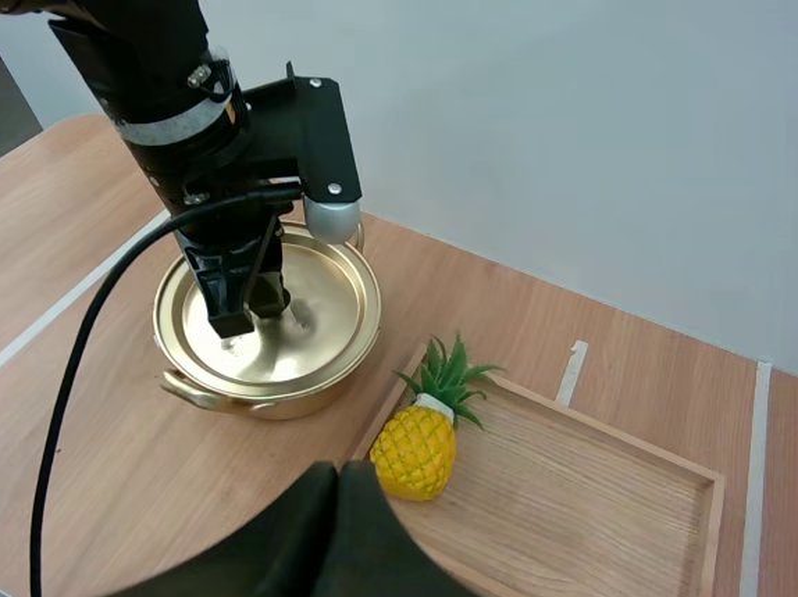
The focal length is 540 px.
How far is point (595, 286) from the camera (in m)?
0.522
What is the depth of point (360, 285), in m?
0.431
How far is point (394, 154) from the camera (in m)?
0.512
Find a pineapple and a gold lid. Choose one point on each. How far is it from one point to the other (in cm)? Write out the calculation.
Pineapple: pixel (413, 451), depth ≈ 35.8 cm
Gold lid: pixel (298, 353), depth ≈ 39.2 cm
Offset across the image ≈ 10.5 cm
Depth offset = 39.2 - 35.8 = 3.4 cm
Distance = sqrt(offset across the image^2 + depth offset^2) = sqrt(10.5^2 + 3.4^2) = 11.0 cm
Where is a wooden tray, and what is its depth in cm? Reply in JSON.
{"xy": [573, 521], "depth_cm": 39.4}
